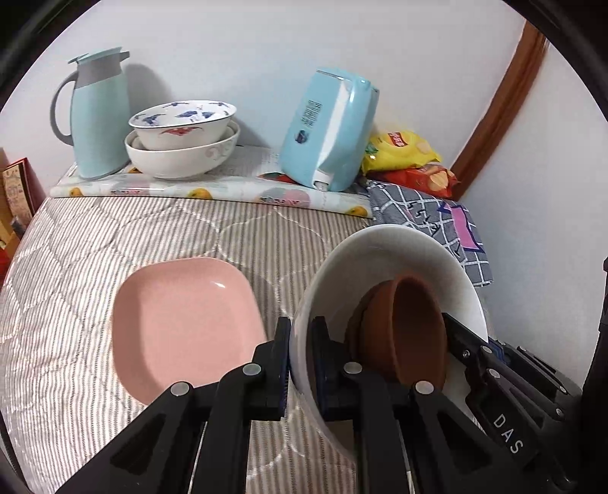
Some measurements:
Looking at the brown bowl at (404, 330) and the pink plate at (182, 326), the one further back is the pink plate.
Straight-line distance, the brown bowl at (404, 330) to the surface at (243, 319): 0.15 m.
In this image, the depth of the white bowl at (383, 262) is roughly 0.13 m.
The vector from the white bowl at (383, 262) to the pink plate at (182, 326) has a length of 0.19 m.
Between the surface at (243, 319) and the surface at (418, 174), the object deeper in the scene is the surface at (418, 174).
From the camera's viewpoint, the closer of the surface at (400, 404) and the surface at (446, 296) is the surface at (400, 404).
